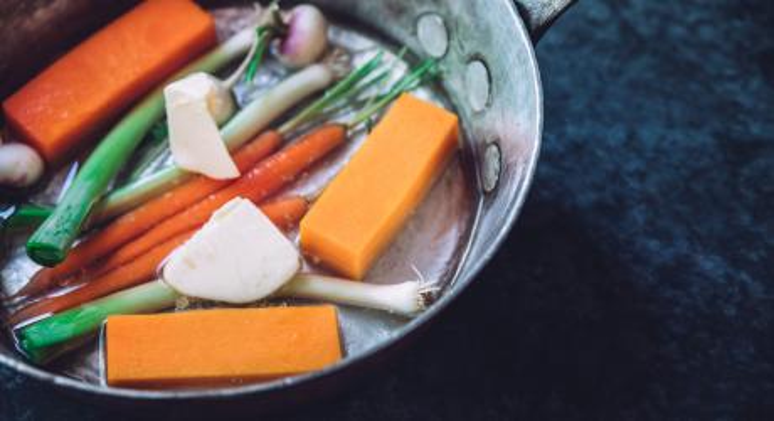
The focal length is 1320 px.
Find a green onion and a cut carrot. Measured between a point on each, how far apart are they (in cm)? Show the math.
Green onion: at (167, 297), depth ≈ 54.1 cm
Cut carrot: at (143, 265), depth ≈ 55.0 cm
Difference in the image plane ≈ 1.7 cm
Depth difference = 55.0 − 54.1 = 0.9 cm
Total distance = √(difference in the image plane² + depth difference²) = √(1.7² + 0.9²) = 1.9 cm
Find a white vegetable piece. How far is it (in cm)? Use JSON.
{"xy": [233, 256], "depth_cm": 53.2}
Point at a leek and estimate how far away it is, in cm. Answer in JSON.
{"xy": [113, 160], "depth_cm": 57.6}
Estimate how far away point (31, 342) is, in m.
0.52
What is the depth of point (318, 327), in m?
0.53
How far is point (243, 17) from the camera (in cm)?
64.1
